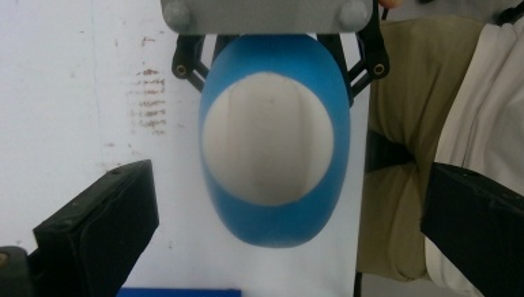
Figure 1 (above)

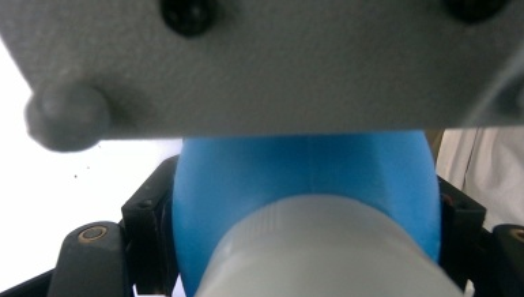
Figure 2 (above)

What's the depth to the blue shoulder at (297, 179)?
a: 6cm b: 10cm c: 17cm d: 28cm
a
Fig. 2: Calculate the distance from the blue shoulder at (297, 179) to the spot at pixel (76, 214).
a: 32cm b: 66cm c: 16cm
a
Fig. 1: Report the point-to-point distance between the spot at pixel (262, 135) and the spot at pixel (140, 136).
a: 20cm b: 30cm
b
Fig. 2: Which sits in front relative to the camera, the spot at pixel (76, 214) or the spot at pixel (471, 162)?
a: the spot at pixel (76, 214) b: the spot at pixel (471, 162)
a
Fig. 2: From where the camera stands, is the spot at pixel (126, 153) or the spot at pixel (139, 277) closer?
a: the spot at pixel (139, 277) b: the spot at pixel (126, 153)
a
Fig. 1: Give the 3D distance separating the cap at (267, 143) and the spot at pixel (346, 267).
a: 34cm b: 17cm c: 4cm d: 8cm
a
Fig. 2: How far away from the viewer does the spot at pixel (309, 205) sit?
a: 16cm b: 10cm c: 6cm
c
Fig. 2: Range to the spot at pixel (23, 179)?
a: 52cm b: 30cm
b
